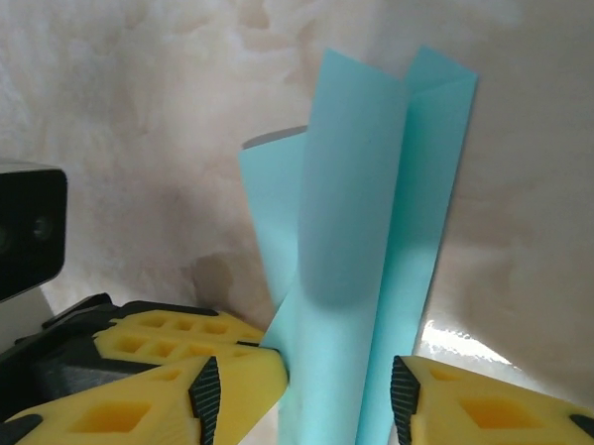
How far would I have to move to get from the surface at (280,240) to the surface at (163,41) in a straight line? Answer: 9.3 centimeters
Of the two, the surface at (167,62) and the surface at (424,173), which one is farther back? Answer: The surface at (167,62)
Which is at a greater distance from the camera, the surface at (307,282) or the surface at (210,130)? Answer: The surface at (210,130)
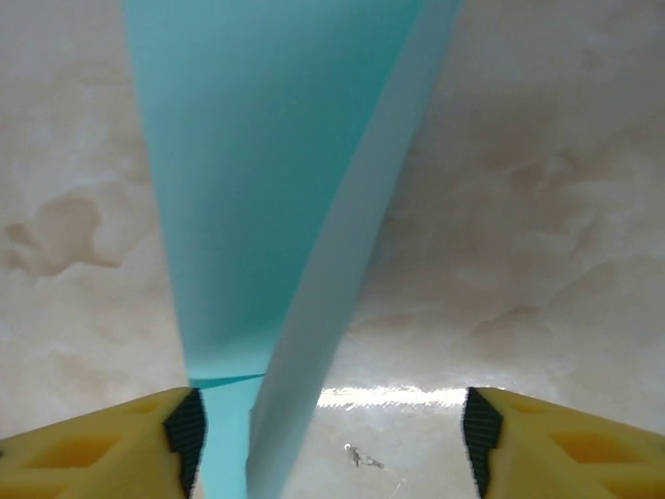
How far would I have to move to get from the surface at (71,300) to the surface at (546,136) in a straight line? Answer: 16.3 centimeters
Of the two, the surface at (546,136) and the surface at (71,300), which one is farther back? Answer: The surface at (71,300)
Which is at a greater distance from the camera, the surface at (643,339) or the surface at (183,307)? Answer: The surface at (183,307)
